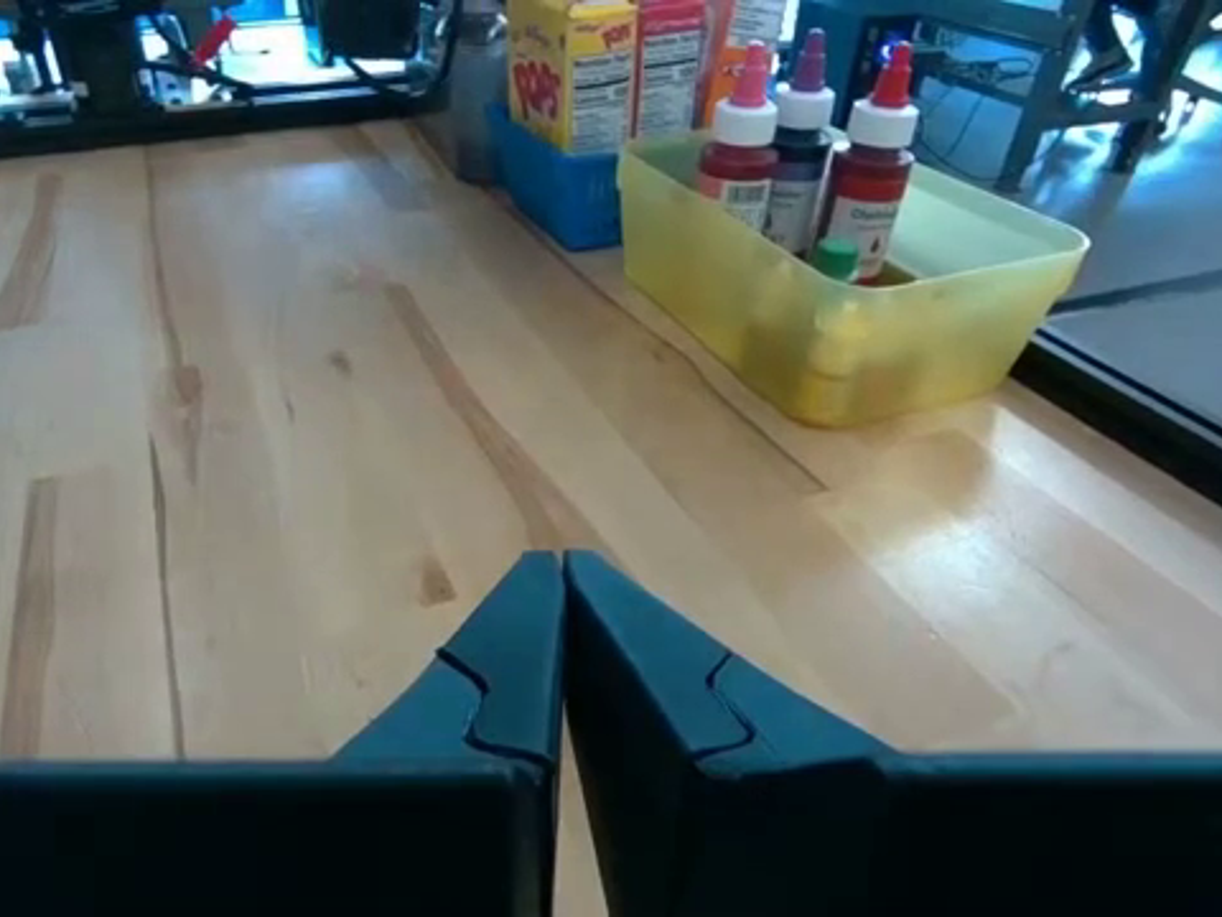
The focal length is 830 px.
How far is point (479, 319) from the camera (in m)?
0.409
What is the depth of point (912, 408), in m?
0.341
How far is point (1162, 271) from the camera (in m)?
2.293
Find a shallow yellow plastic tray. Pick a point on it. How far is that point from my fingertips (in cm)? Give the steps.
Where the fingertips would meet: at (577, 600), depth: about 10.9 cm
Shallow yellow plastic tray: at (854, 355), depth: about 30.9 cm
Ahead = object depth - fingertip depth = 30.9 - 10.9 = 20.0 cm
Right of the fingertips: about 12.3 cm
Down from the fingertips: about -5.7 cm
Total distance = sqrt(ahead^2 + right^2 + down^2) = sqrt(20.0^2 + 12.3^2 + (-5.7)^2) = 24.2 cm
